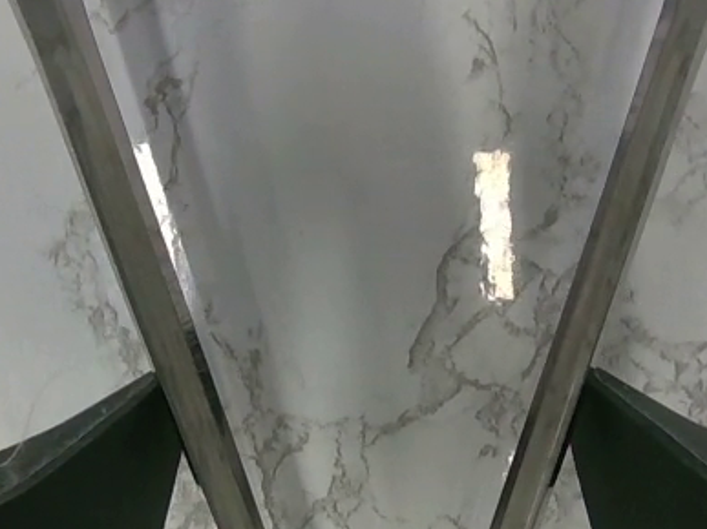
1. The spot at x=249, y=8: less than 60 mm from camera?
nope
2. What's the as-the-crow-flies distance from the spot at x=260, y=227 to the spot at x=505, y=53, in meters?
0.059 m
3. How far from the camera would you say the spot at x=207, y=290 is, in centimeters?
14.9 cm
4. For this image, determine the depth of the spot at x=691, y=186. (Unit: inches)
5.5 in
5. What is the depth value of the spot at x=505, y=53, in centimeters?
13.6 cm
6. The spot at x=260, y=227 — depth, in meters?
0.146 m
